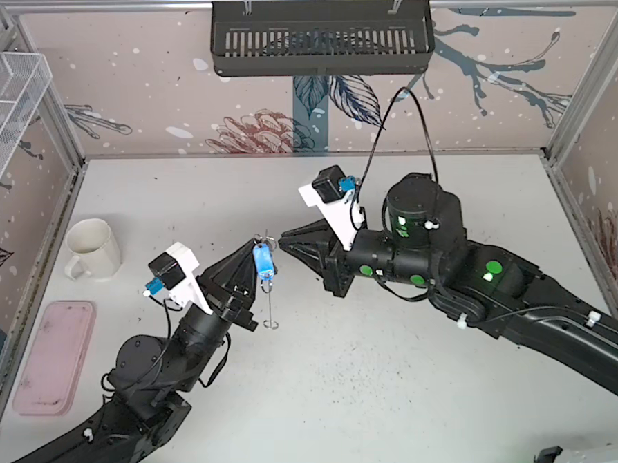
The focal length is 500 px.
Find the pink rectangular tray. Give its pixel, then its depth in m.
(53, 370), 0.889 m
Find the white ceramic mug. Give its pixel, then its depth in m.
(90, 242), 1.009 m
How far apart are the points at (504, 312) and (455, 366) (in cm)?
46.5
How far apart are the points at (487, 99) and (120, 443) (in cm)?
103.3
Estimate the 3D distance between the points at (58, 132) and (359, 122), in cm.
73.4
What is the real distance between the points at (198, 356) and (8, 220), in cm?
63.8
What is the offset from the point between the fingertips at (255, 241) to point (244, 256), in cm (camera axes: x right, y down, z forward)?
-1.3, 1.8, -1.6
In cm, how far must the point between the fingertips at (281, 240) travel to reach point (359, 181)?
15.3
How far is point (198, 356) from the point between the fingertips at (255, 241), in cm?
15.9
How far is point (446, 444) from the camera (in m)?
0.82
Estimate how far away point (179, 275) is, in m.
0.58
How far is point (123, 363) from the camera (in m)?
0.56
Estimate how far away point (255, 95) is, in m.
1.17
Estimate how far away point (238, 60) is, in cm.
96.0
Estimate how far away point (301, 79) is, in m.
1.15
